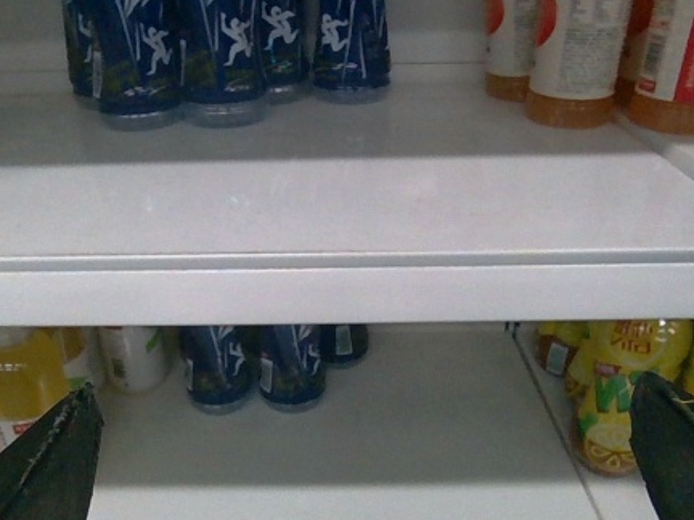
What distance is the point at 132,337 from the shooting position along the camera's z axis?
2.075ft

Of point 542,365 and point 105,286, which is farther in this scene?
point 542,365

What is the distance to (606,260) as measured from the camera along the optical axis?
33.3 cm

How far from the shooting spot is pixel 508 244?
337 millimetres

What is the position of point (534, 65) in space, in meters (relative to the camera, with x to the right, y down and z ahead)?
(0.142, -0.149, 0.506)

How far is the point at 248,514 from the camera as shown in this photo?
1.785 ft

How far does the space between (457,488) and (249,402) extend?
0.222 meters

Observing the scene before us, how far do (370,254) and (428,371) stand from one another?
409mm

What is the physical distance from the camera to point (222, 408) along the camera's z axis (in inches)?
25.21

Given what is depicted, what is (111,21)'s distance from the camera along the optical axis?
18.38 inches

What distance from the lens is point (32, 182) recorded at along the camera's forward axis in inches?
16.24

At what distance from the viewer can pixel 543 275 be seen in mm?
329

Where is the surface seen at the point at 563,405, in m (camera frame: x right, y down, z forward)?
(0.217, 0.148, 0.665)

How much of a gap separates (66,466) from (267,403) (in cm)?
59.0

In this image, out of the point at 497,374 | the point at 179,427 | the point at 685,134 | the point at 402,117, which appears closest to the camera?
the point at 685,134

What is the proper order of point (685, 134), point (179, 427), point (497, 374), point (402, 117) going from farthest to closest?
1. point (497, 374)
2. point (179, 427)
3. point (402, 117)
4. point (685, 134)

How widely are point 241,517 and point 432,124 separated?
36.2cm

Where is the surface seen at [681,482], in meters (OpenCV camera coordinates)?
(0.046, 0.031, 0.091)

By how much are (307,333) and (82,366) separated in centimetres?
20.8

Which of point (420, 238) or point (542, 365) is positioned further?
point (542, 365)

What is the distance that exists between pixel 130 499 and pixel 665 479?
0.547 m

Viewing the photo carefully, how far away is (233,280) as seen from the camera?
326mm

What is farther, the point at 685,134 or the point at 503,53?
the point at 503,53
